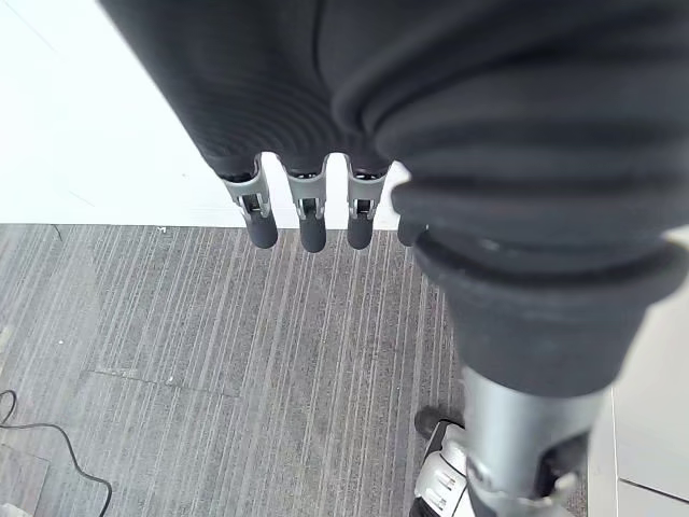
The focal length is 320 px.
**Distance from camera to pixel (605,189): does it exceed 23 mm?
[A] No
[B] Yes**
[B] Yes

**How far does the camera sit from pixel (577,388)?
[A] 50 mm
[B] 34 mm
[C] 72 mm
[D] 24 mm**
[C] 72 mm

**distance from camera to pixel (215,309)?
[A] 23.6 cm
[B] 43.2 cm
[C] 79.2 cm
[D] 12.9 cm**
[C] 79.2 cm

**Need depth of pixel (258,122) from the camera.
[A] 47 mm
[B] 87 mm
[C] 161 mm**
[B] 87 mm

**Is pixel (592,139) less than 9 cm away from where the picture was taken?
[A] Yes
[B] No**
[A] Yes

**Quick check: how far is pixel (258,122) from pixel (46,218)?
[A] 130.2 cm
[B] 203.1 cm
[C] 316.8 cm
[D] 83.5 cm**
[A] 130.2 cm

